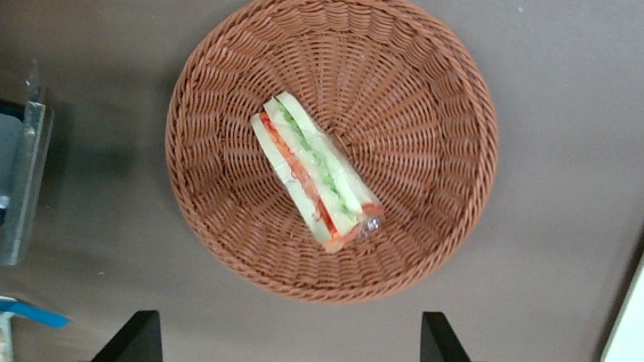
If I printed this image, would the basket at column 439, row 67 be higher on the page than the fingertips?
Yes
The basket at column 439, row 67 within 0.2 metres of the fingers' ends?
No
